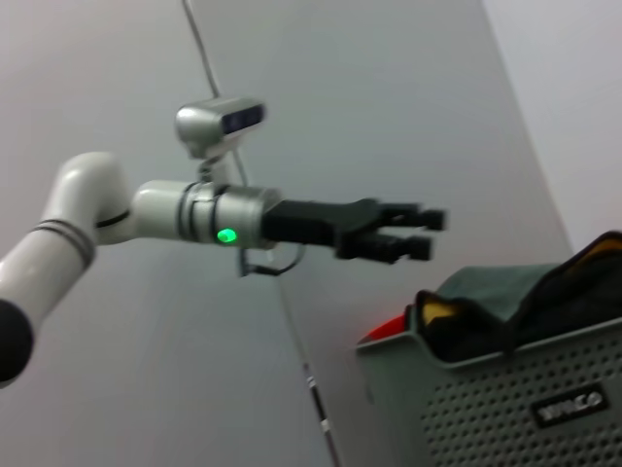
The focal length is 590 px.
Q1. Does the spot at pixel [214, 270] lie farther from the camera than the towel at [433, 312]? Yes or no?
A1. yes

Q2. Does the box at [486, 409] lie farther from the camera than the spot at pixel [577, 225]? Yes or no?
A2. no

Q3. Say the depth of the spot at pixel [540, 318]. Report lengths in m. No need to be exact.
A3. Roughly 0.50 m.

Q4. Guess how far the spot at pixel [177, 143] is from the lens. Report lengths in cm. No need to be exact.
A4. Looks like 75 cm.

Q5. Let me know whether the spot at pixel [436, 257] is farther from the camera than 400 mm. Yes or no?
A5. yes

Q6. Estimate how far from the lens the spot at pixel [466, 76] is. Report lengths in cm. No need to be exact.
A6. It's 83 cm away.

